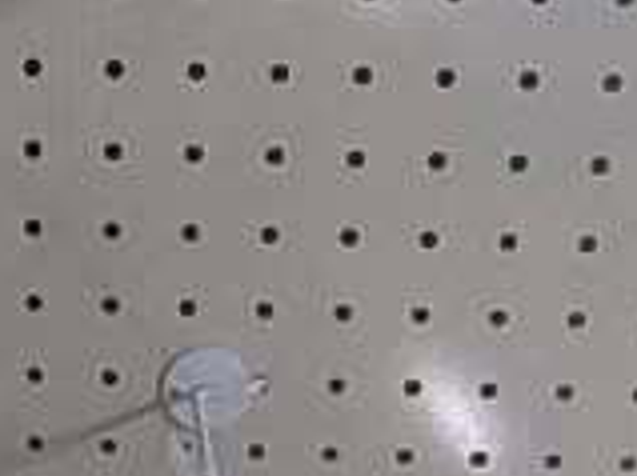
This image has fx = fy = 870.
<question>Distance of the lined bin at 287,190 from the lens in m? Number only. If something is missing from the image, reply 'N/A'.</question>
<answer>N/A</answer>
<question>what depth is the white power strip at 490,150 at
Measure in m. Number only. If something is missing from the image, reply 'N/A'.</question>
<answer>N/A</answer>
